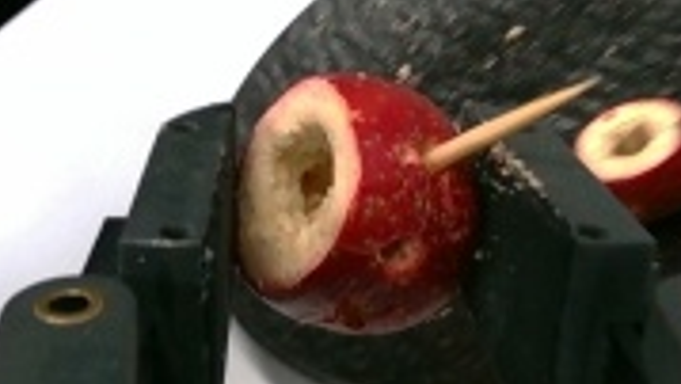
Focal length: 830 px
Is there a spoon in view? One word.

No

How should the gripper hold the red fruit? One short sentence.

Grip it gently so that the hollowed fruit isn't crushed.

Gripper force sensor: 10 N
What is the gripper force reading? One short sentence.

The gripper force reading is 10 N.

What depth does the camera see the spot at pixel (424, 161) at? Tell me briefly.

88 mm.

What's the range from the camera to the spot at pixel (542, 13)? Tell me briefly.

Somewhere near 267 mm.

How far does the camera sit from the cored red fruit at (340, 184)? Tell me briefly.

Depth: 88 mm.

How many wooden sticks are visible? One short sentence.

There is one wooden stick visible.

